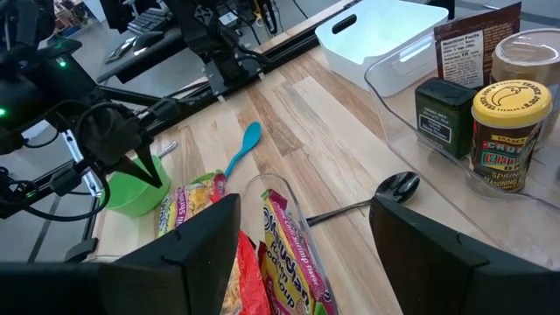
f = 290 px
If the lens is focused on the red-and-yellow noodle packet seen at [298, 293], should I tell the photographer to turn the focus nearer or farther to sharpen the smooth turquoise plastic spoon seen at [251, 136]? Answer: Farther.
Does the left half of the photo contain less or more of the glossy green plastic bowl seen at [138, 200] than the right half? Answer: More.
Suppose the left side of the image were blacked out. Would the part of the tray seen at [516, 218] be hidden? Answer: No.
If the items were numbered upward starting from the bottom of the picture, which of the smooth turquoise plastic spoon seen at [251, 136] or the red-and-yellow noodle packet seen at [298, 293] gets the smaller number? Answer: The red-and-yellow noodle packet.
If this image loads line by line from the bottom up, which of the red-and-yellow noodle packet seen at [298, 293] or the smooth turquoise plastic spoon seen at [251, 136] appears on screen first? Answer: The red-and-yellow noodle packet.
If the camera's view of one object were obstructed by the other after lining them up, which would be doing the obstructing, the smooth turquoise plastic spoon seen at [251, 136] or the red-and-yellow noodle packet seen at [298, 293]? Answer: The red-and-yellow noodle packet.
